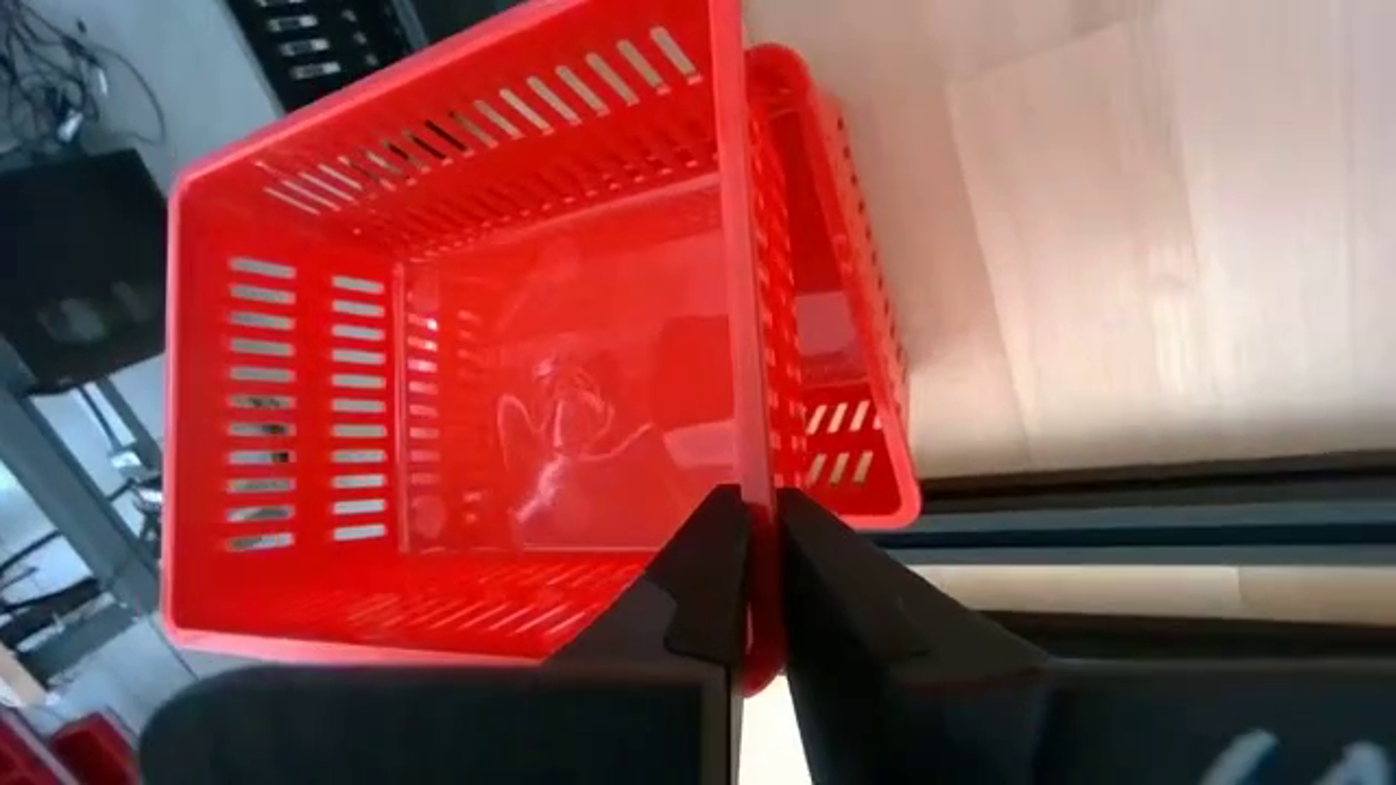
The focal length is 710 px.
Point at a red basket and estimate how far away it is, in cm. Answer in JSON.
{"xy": [487, 367], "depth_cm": 20.8}
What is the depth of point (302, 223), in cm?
18.8
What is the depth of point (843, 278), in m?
0.17
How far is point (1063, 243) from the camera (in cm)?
17.4
